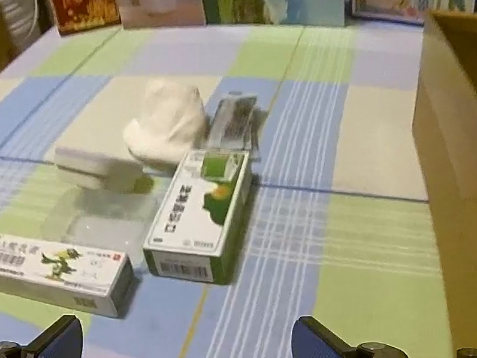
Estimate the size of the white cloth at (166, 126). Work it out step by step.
True size: about 8.1 cm
Opposite edges: (148, 163), (188, 85)
Size in the image = sqrt((188 - 148)^2 + (163 - 85)^2) = 88 px
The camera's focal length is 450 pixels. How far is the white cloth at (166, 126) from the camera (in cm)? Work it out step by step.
Distance = focal length * true size / size in the image = 450 * 8.1 / 88 = 41.4 cm
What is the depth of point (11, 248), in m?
0.329
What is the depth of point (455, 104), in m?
0.244
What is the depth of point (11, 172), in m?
0.449
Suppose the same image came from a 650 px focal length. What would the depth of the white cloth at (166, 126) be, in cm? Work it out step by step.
Distance = focal length * true size / size in the image = 650 * 8.1 / 88 = 59.8 cm
